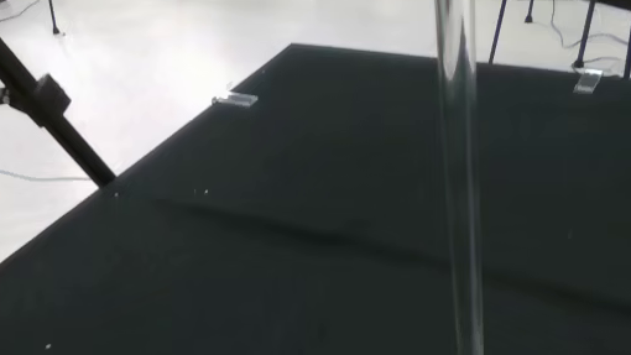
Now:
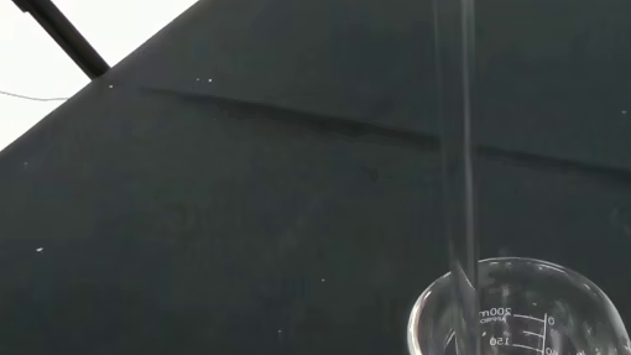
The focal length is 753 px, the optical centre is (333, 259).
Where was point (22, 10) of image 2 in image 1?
[39, 125]
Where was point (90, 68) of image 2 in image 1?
[96, 174]
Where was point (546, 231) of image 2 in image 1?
[497, 341]
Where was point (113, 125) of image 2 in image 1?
[117, 231]
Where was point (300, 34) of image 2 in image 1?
[287, 150]
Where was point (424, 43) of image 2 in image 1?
[398, 163]
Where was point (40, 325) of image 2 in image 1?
out of view
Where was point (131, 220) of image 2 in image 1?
[132, 321]
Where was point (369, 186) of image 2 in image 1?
[345, 294]
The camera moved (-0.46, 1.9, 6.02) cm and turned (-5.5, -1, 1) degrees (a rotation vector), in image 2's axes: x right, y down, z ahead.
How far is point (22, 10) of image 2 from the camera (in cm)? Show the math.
In image 1: (39, 125)
Lens distortion: small
Corrected for the turn = (39, 125) rotated by (5.5, 1, -1) degrees = (45, 55)
Disparity in y = 55 - 10 = 45 px
Pixels from centre = 55 - 259 = -204 px
Depth = (focal length × move down - pixels from centre × move ahead) / disparity = (753 × 1.9 - (-204) × 6.02) / 45 = (1430.7 - (-1228.08)) / 45 = 2658.78 / 45 = 59.1 cm
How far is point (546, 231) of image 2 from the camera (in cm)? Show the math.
In image 1: (497, 341)
Lens distortion: small
Corrected for the turn = (497, 341) rotated by (5.5, 1, -1) degrees = (511, 266)
Disparity in x = 511 - 546 = -35 px
Pixels from centre = 511 - 333 = 178 px
Depth = (focal length × move right - pixels from centre × move ahead) / disparity = (753 × (-0.46) - 178 × 6.02) / (-35) = (-346.38 - 1071.56) / (-35) = -1417.94 / (-35) = 40.5 cm
